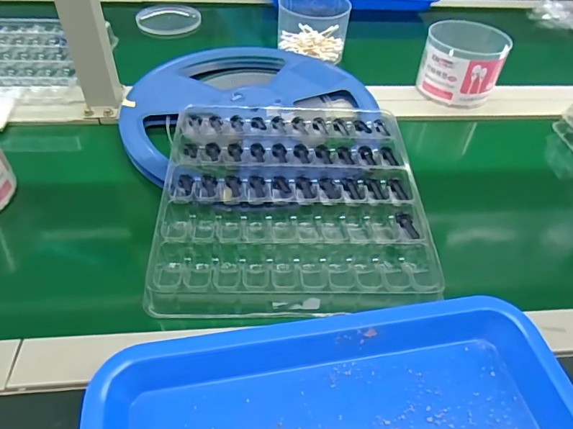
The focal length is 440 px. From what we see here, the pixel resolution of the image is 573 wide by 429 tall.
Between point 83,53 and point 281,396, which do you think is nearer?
point 281,396

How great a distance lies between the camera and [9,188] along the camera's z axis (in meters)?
0.45

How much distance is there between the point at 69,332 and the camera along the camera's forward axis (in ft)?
1.85

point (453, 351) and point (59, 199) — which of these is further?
point (59, 199)

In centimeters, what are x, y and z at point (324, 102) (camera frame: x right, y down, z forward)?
(5.0, -14.9, 58.6)

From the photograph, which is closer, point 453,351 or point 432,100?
point 453,351

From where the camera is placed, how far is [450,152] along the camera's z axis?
2.329ft

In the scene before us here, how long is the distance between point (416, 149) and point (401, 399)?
0.48 metres

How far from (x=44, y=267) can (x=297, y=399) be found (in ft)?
1.26

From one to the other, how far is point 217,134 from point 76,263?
262 mm

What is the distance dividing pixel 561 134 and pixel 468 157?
14.3 cm

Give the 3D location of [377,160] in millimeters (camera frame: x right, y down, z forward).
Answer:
(98, -59, 473)

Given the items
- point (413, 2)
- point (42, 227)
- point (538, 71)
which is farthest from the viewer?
point (538, 71)

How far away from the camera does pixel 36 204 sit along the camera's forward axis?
52.6 cm

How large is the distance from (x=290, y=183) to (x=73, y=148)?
33.2cm

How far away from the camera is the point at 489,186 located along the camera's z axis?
2.358ft

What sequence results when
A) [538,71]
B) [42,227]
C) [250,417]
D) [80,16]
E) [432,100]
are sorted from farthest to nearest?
[538,71]
[432,100]
[42,227]
[80,16]
[250,417]

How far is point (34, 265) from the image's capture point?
53.1 centimetres

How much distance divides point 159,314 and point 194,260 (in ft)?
0.18

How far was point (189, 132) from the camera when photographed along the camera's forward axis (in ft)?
1.59

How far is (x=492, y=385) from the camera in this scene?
33.4 cm

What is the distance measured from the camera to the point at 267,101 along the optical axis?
1.862 feet

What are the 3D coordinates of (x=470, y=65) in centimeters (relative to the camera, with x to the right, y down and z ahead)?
(23.7, -19.1, 56.5)
